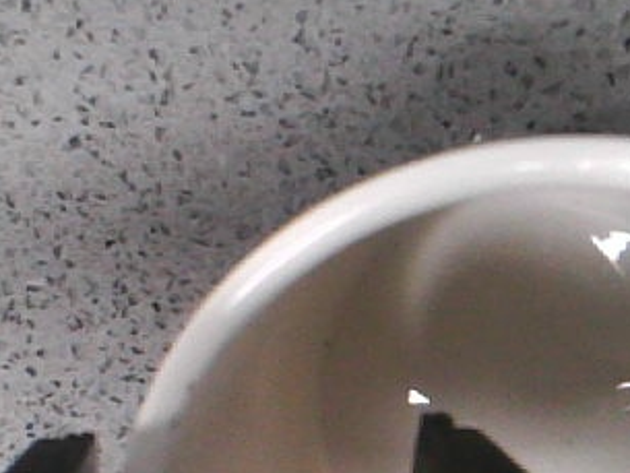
**Need depth of the spot at pixel <496, 137> from the camera. (Unit: mm) Roughly is fine.**
186

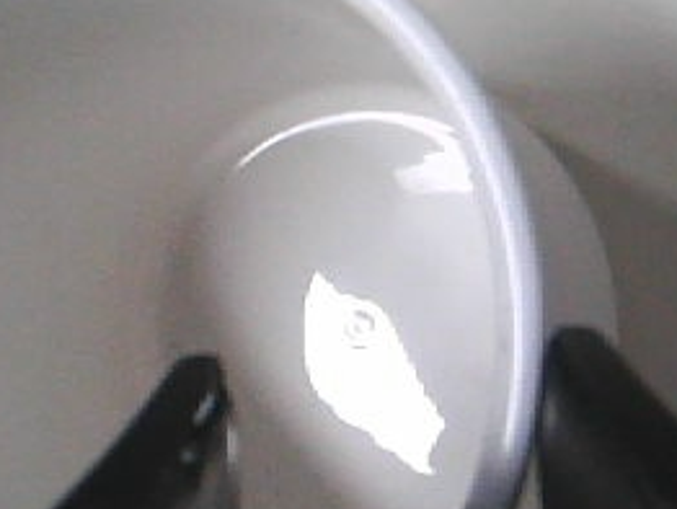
**Need depth of the spot at pixel <414, 130> from the camera. (Unit: mm) Roughly is fine.**
197

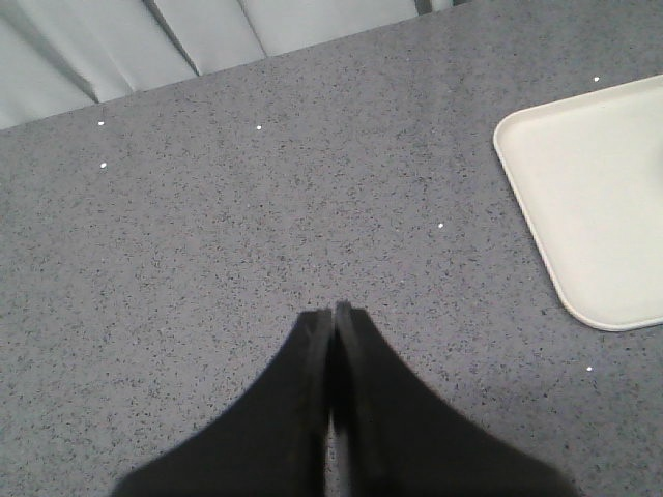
**Need depth of the spot at pixel <394, 130> from the camera. (Unit: mm) Roughly is fine.**
517

